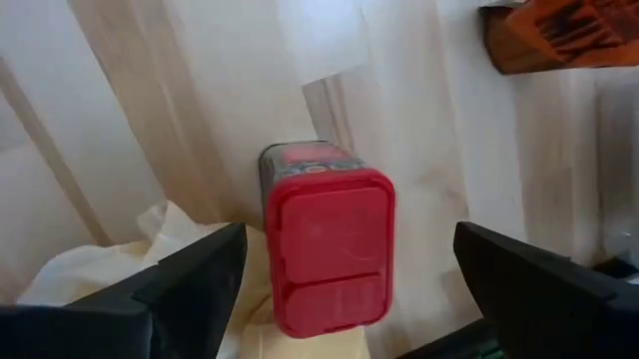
Query: which way to nudge the arm for the paper wad @ (90, 284), left or right
Result: left
Query: how far in front of the tool tip is the paper wad @ (90, 284), along the approach
[millimeters] Number only.
Result: 15
Query: how much do we translate the arm in the plane perpendicular to the gripper's axis to target the red lid @ (329, 248)
[millimeters] Number only. Count left and up as positive.
Result: (8, -1)
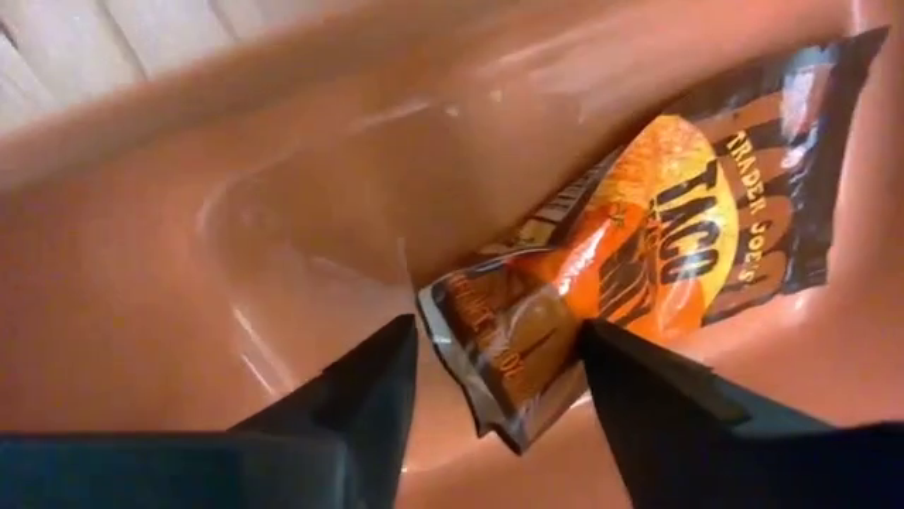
Query: which way to nudge the arm for the thin brown-and-orange packet @ (664, 225), left or right
Result: right
Query: how far in front of the tool tip is the thin brown-and-orange packet @ (664, 225), along the approach
[millimeters] Number only.
Result: 13
